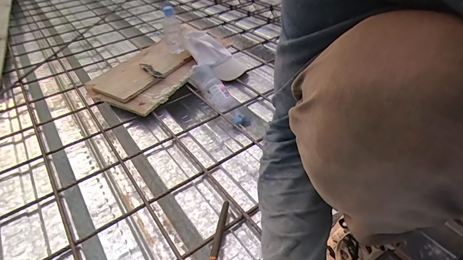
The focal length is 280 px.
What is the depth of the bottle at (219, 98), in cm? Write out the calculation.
Edge pixels: (193, 66), (240, 124)
Actual size ~ 23.9 cm
Apparent size = sqrt((240 - 193)**2 + (124 - 66)**2) = 75 px
Distance from the camera = focal length * actual size / apparent size = 280 * 23.9 / 75 = 89.2 cm
